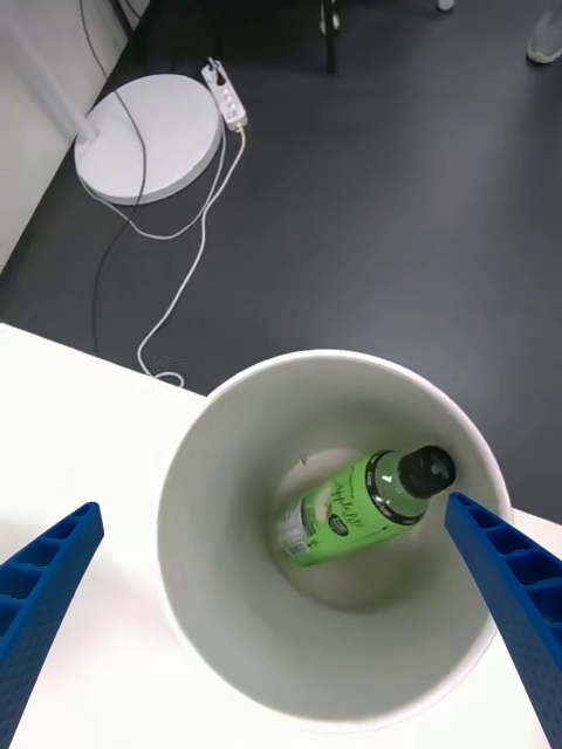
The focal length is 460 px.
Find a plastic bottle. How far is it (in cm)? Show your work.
Position in the image: (350, 510)
Edge pixels: (346, 465), (381, 543)
Size in the image = √((381 - 346)² + (543 - 465)²) = 85 px
Physical size ≈ 6.1 cm
Distance from the camera = focal length × physical size / size in the image = 460 × 6.1 / 85 = 33.0 cm
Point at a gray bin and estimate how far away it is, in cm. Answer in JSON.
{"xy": [198, 585], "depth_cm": 30.3}
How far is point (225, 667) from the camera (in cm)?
25.6
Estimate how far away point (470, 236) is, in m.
1.322
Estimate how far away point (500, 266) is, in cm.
127.7
